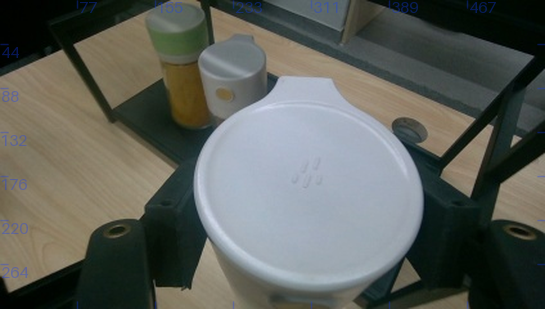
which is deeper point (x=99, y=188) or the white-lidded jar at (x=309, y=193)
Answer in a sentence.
I'd go with point (x=99, y=188).

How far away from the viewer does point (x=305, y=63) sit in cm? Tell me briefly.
54.0 centimeters or so.

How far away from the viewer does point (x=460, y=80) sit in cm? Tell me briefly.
154.4 centimeters from the camera.

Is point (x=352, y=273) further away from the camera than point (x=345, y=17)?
No.

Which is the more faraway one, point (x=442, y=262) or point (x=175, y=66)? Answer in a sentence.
It's point (x=175, y=66).

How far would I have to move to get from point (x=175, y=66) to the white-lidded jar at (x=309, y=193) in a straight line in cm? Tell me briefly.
30.4 centimeters

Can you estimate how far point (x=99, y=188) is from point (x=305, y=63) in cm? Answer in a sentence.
I'd say 40.3 centimeters.

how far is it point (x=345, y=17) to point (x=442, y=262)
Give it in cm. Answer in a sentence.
I'd say 182.1 centimeters.

